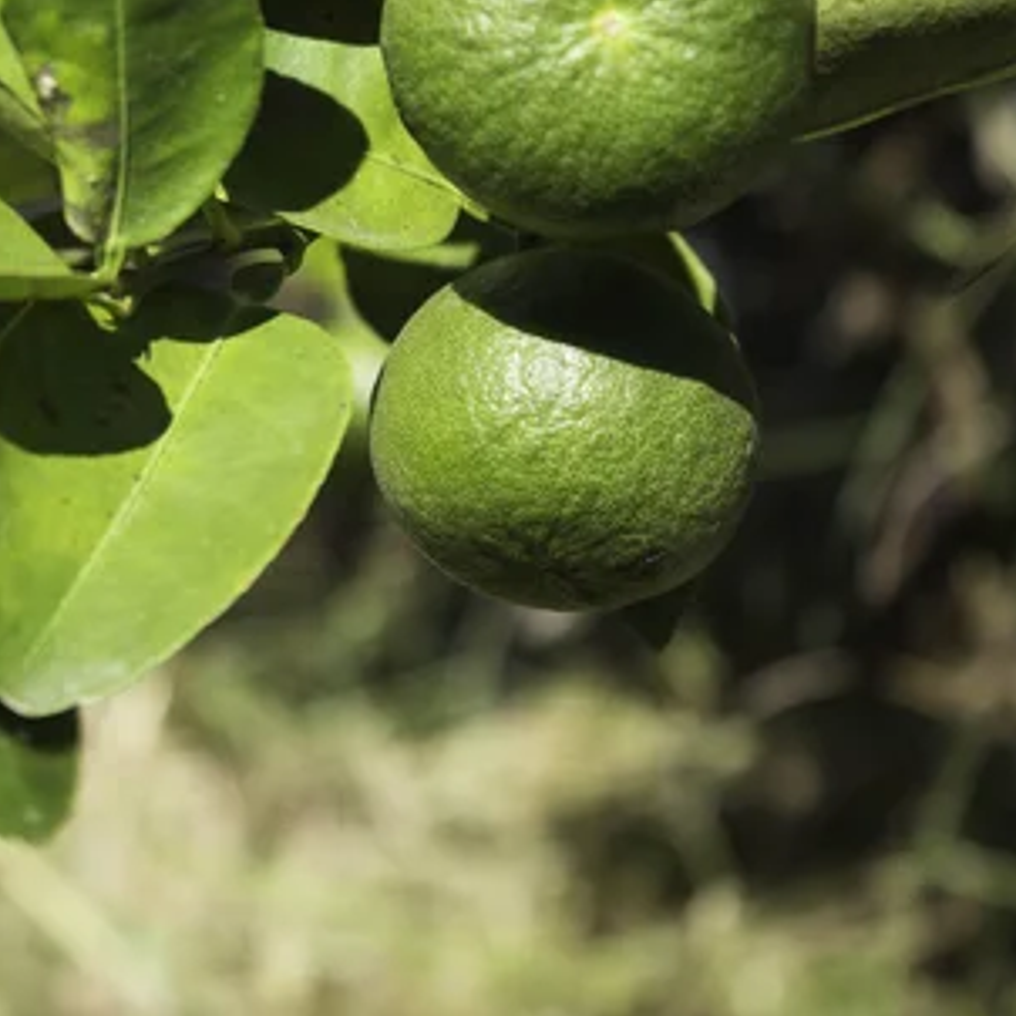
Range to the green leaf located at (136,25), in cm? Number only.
37.4
